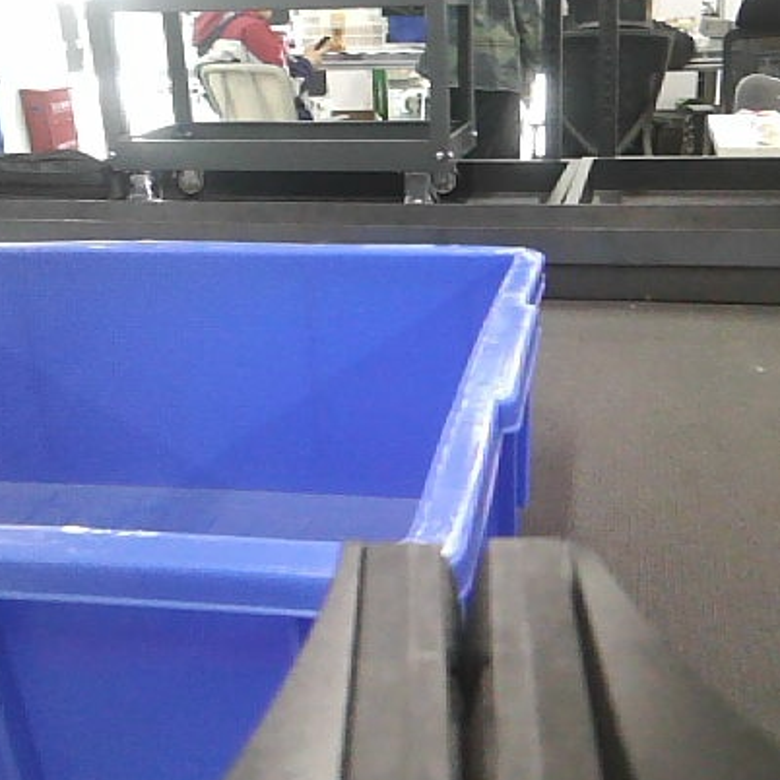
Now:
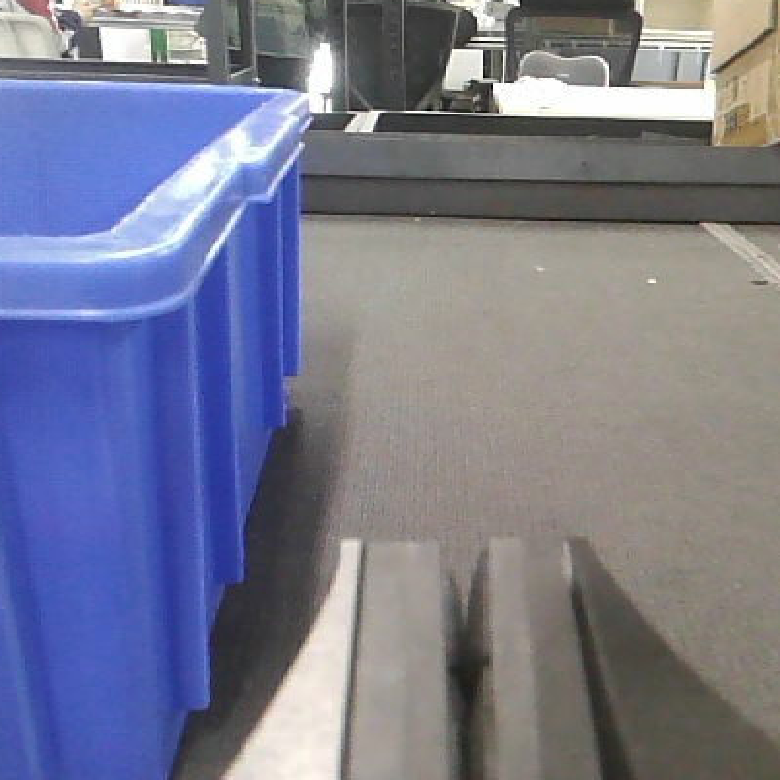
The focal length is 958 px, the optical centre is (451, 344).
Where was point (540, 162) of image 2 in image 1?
[760, 247]
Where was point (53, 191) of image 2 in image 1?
[319, 337]
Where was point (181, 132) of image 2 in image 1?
[429, 289]
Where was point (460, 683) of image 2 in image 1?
on the gripper
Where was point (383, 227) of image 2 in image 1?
[600, 318]
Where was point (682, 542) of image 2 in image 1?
out of view
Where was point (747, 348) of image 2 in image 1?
out of view
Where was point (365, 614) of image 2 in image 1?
on the gripper
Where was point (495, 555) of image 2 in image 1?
on the gripper
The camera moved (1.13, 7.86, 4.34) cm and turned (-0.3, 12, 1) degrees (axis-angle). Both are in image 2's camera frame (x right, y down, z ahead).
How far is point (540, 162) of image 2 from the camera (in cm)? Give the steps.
Match in image 1: (760, 247)
Lens distortion: small
Corrected for the turn = (760, 247) rotated by (0.3, -12, -1) degrees = (548, 243)
Parallax in y = 243 - 162 = 81 px
Pixels from centre = 243 - 344 = -101 px
Depth = (focal length × move down - pixels from centre × move ahead) / parallax = (958 × 7.86 - (-101) × 4.34) / 81 = (7529.88 - (-438.34)) / 81 = 7968.22 / 81 = 98.4 cm
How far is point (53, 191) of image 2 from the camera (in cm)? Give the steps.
Match in image 1: (319, 337)
Lens distortion: small
Corrected for the turn = (319, 337) rotated by (0.3, -12, -1) degrees = (105, 336)
Parallax in y = 336 - 191 = 145 px
Pixels from centre = 336 - 344 = -8 px
Depth = (focal length × move down - pixels from centre × move ahead) / parallax = (958 × 7.86 - (-8) × 4.34) / 145 = (7529.88 - (-34.72)) / 145 = 7564.6 / 145 = 52.2 cm
